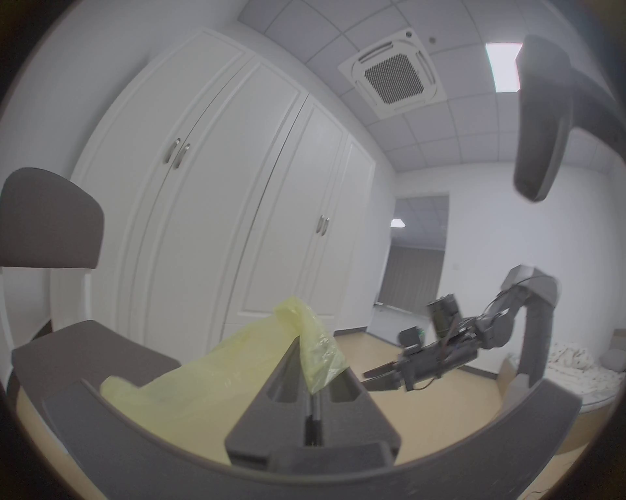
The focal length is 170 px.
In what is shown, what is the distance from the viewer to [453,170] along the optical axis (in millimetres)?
2046

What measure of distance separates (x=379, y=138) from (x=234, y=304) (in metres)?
2.829

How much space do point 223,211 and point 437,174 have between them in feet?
10.238

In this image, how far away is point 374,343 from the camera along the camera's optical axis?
214.3cm

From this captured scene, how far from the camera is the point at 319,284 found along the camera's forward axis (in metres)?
1.027

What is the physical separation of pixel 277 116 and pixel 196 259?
2.568 feet

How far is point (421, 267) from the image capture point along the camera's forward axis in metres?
5.485

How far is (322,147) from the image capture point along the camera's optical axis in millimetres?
925

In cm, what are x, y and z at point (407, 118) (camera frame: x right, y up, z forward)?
(122.5, 171.7, 166.6)

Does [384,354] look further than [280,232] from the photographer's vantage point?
Yes

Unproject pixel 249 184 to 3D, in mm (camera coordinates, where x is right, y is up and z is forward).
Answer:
(-278, 292, 683)

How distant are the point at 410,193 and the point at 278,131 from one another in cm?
266.0

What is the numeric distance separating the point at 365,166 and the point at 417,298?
249.62 inches

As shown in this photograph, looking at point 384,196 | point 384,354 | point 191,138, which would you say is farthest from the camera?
point 384,196

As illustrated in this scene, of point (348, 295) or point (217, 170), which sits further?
point (348, 295)

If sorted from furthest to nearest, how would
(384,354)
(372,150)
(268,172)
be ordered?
1. (372,150)
2. (384,354)
3. (268,172)

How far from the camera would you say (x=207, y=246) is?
603mm

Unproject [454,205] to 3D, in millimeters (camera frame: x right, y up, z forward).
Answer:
(2083, 663, 1997)

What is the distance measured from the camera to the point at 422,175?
2.461 meters

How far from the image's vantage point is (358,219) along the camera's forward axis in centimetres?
121.8

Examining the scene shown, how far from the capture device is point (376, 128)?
204.0 centimetres

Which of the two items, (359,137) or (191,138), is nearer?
(191,138)

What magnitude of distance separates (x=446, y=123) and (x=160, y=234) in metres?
2.891
